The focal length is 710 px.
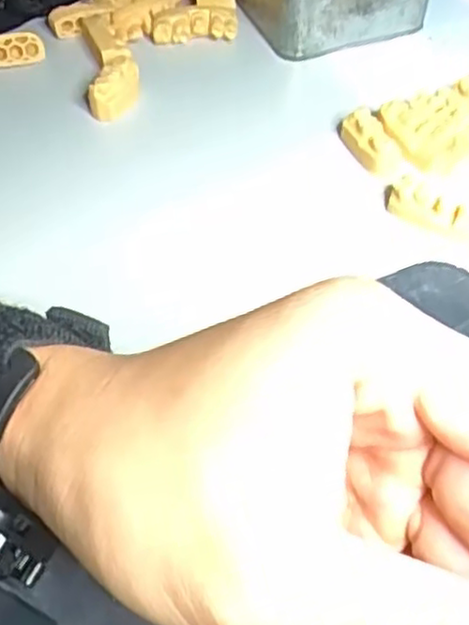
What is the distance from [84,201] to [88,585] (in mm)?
245

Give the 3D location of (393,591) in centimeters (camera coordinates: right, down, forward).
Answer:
(2.8, 4.9, 13.0)

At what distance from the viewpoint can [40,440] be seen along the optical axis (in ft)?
0.52

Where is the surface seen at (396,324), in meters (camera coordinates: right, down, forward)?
(0.031, 0.002, 0.140)

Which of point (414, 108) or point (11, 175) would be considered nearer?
point (414, 108)

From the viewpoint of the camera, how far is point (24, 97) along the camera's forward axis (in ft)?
1.19

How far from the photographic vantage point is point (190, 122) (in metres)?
0.39

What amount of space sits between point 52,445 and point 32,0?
0.32 m

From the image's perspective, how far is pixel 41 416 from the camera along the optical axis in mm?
163

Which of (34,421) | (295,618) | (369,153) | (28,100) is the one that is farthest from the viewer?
(28,100)

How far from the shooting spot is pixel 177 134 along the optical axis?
1.279ft

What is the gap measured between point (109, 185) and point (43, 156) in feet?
0.13

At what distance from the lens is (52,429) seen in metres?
0.16

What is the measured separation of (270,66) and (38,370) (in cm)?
27.3

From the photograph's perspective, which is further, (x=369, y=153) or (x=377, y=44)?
(x=377, y=44)

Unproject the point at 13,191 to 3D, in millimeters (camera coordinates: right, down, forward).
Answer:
(-129, -70, 406)

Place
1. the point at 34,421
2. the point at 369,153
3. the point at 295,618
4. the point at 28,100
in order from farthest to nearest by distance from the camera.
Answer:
the point at 28,100
the point at 369,153
the point at 34,421
the point at 295,618

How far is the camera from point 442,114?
13.35 inches

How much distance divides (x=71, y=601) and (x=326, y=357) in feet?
0.41

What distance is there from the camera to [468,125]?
1.091 feet

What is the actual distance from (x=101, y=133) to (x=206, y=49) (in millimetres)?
79

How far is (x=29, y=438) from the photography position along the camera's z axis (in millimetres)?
161

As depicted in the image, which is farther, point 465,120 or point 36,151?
point 36,151
